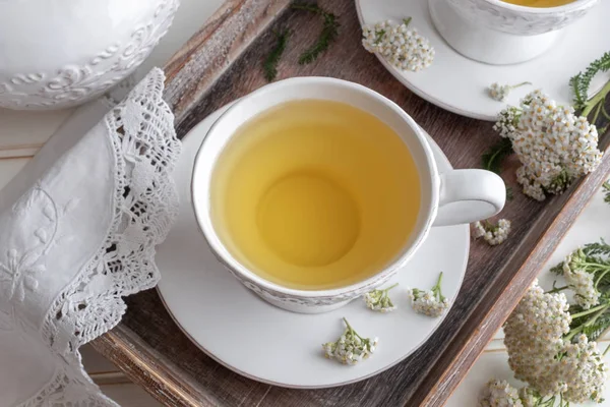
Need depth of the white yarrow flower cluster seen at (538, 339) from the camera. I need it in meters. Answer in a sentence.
The depth is 0.594m.
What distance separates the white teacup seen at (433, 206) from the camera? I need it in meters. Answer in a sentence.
The camera is 0.515m from the white teacup seen at (433, 206).
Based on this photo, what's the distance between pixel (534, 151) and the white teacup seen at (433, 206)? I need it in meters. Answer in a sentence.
I'd say 0.088m.
